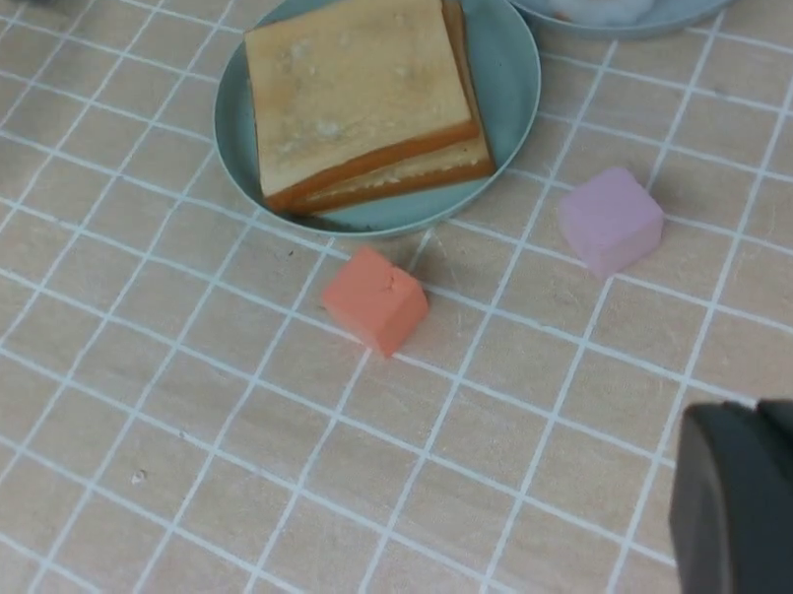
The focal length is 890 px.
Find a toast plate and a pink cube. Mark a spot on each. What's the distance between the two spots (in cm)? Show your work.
Toast plate: pixel (501, 40), depth ≈ 51.0 cm
Pink cube: pixel (611, 213), depth ≈ 41.7 cm
Offset in the image plane ≈ 11.0 cm
Depth offset = 51.0 - 41.7 = 9.3 cm
Total distance = sqrt(offset in the image plane^2 + depth offset^2) = sqrt(11.0^2 + 9.3^2) = 14.4 cm
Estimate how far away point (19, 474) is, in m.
0.452
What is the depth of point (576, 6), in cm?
51.1
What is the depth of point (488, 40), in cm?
51.6
